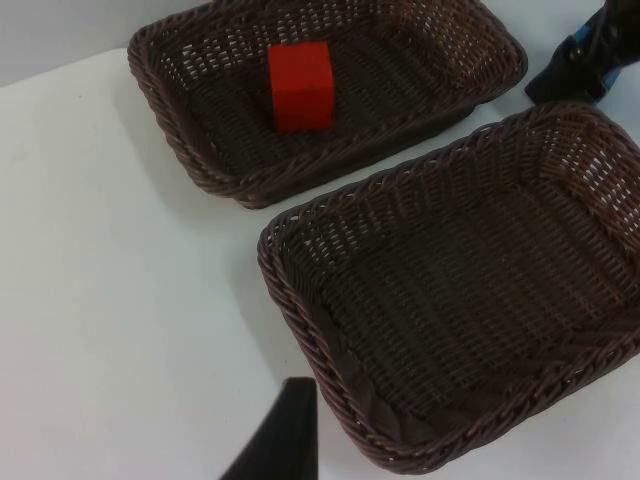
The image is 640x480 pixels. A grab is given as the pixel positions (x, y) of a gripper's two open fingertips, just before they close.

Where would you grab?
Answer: [[258, 96], [342, 90]]

